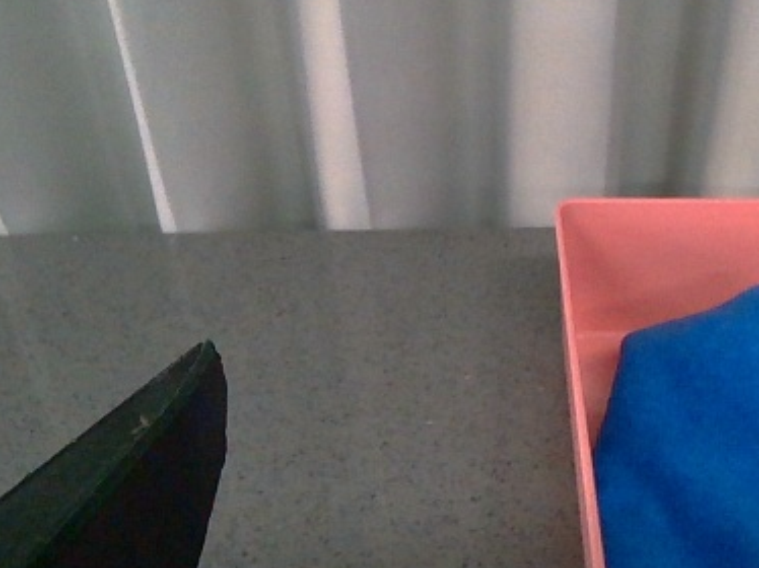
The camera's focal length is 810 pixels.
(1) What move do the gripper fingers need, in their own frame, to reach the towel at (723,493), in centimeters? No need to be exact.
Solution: right 11 centimetres, then down 26 centimetres, then forward 18 centimetres
